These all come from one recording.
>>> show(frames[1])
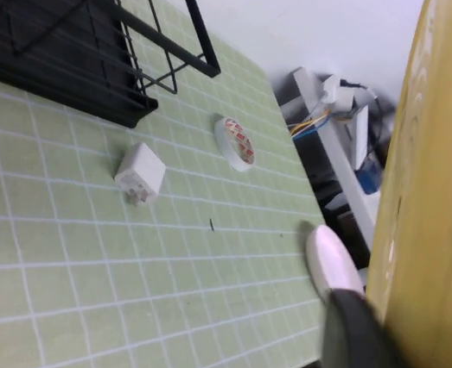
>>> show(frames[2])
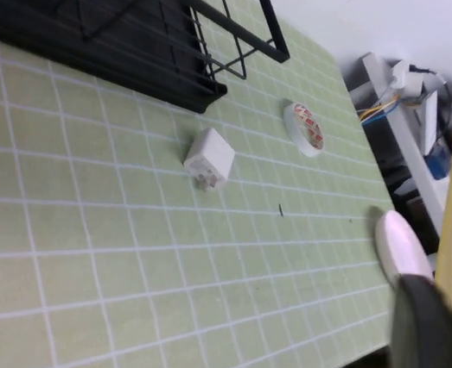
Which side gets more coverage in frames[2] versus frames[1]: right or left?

left

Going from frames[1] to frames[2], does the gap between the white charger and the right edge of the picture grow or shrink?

shrink

